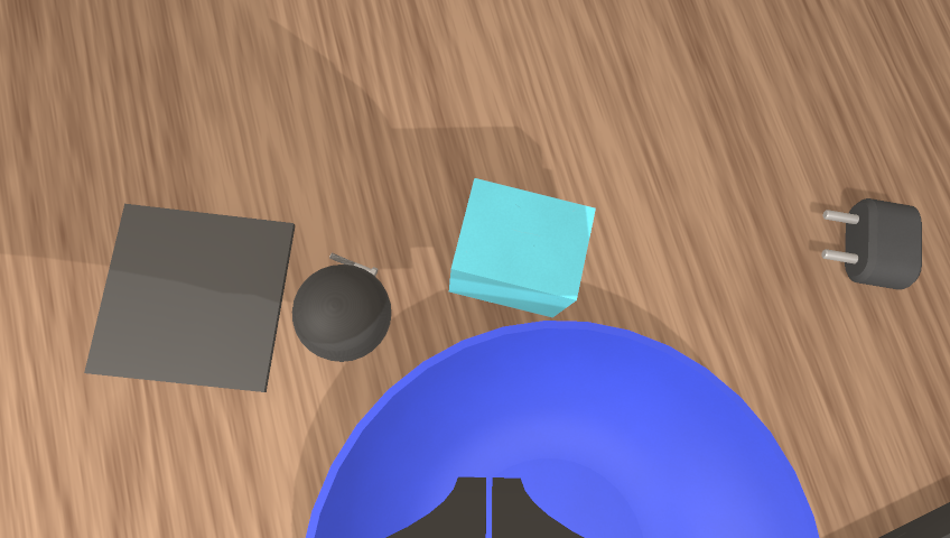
Determine the lateral and vertical displacement of the end effector required to align it with the charger in the gripper's frame.
A) 6.8 inches to the right, 0.7 inches up
B) 6.8 inches to the left, 0.7 inches up
A) 6.8 inches to the right, 0.7 inches up
To get my fingers lined up with the block at x=521, y=249, which way and how far do I move sideways?
0.4 inches to the right
Going 10 inches along the direction the fingers point: short of the bolt still?
A) Yes
B) No
B) No
